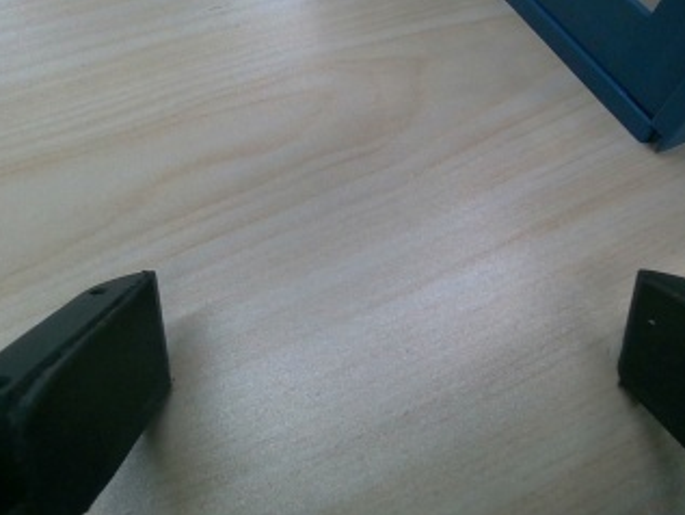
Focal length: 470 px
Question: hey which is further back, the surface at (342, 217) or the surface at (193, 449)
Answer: surface at (342, 217)

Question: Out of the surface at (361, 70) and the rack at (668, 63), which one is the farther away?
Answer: surface at (361, 70)

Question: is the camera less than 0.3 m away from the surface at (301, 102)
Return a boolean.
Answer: true

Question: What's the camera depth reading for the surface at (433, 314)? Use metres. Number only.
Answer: 0.106

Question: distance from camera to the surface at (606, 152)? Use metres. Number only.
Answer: 0.126

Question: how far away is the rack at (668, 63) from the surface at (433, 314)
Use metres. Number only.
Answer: 0.084

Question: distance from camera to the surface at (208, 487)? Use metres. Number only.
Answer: 0.090

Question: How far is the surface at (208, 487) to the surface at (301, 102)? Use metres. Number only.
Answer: 0.100

